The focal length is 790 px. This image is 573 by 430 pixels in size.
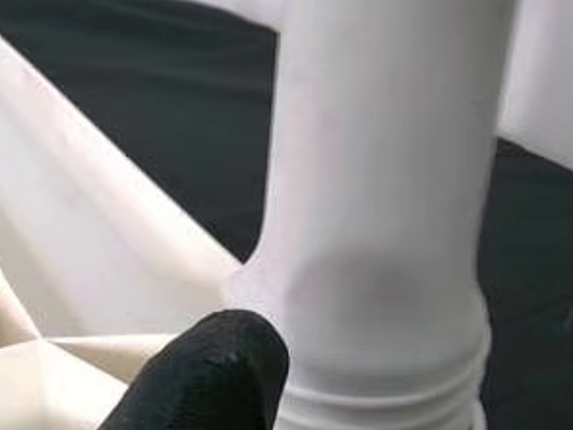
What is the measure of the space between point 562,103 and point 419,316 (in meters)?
0.371

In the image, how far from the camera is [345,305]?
0.142 m

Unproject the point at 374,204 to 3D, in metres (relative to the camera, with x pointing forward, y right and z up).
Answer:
(0.136, 0.015, 0.002)

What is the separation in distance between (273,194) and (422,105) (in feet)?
0.115

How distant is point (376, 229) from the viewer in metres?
0.137

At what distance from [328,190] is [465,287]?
0.036m

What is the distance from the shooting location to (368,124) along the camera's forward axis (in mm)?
131

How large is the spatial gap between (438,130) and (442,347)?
0.044m

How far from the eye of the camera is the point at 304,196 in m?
0.141

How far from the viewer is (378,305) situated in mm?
142

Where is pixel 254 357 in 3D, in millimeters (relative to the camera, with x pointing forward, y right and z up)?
(88, -3, -16)

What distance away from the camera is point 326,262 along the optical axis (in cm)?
14.1

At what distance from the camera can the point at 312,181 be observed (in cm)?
13.9

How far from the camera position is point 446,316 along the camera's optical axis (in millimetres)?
148

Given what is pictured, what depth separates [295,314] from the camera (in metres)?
0.147

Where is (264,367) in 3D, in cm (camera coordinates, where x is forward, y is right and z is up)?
(8.9, -0.2, -1.7)
